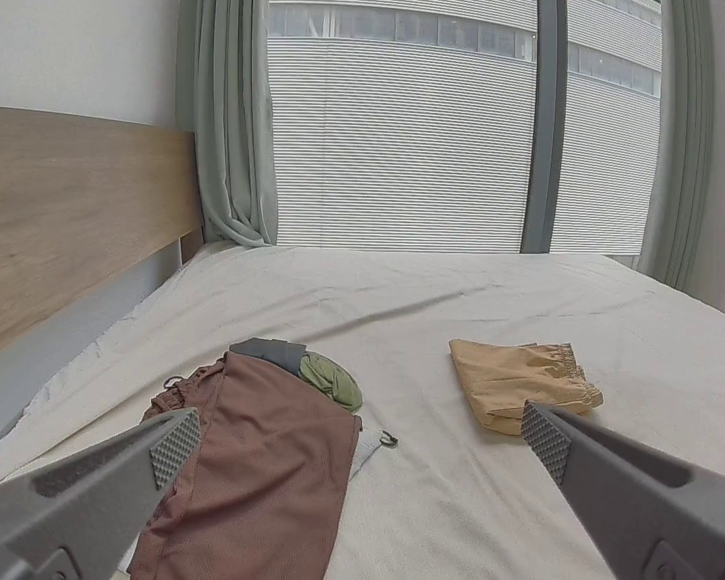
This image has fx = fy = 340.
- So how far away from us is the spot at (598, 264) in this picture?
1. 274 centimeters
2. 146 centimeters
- 2
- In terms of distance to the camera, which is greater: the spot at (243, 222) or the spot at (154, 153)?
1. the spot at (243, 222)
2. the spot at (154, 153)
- 1
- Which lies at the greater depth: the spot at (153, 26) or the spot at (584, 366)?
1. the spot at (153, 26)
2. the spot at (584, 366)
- 1
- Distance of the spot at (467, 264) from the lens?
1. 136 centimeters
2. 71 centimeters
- 1
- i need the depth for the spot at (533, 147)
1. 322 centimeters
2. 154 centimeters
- 2
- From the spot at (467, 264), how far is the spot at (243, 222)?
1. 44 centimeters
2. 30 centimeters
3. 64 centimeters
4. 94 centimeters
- 4
